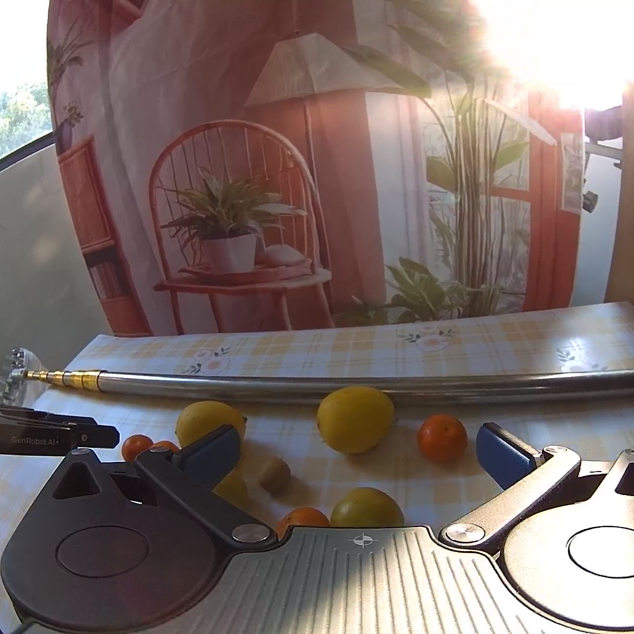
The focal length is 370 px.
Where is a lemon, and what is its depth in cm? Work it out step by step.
Pixel: (355, 417)
Edge pixels: (316, 419), (392, 419)
Apparent span = 392 − 316 = 76 px
Real span ≈ 6.0 cm
Depth = focal length × real span ÷ apparent span = 370 × 6.0 ÷ 76 = 29.2 cm
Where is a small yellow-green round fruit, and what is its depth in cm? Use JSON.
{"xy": [366, 507], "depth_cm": 20.8}
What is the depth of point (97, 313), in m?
1.042
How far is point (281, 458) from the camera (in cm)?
30.1
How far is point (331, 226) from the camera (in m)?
0.682
